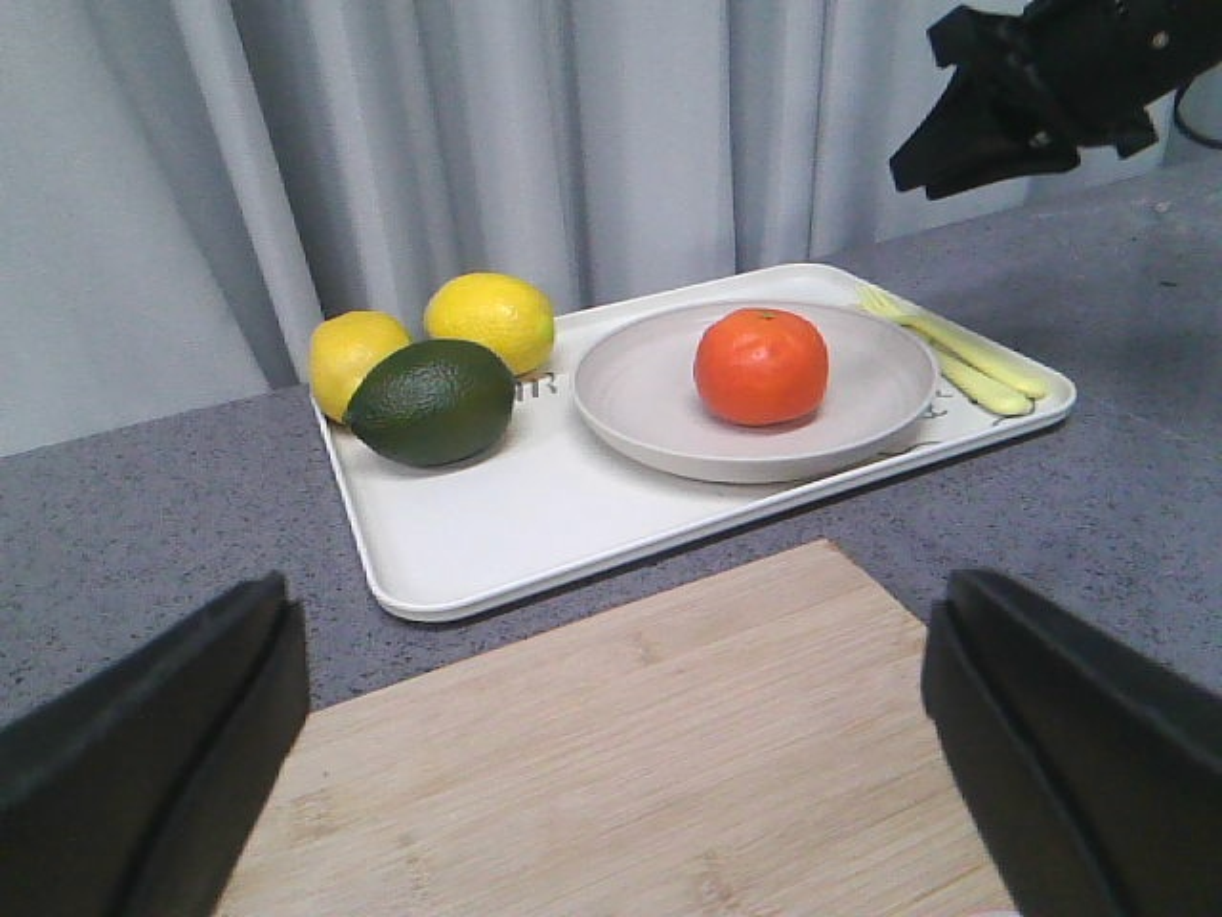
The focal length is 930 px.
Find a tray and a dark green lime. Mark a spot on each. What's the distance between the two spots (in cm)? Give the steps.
Tray: pixel (455, 543), depth: about 43.5 cm
Dark green lime: pixel (434, 402), depth: about 46.1 cm
Difference across the image: about 6.8 cm
Depth difference = 46.1 - 43.5 = 2.6 cm
Straight-line distance = sqrt(difference across the image^2 + depth difference^2) = sqrt(6.8^2 + 2.6^2) = 7.3 cm
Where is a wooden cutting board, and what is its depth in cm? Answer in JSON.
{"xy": [715, 746], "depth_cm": 30.5}
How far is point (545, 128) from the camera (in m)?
0.617
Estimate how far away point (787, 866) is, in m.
0.266
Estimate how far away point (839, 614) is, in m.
0.354
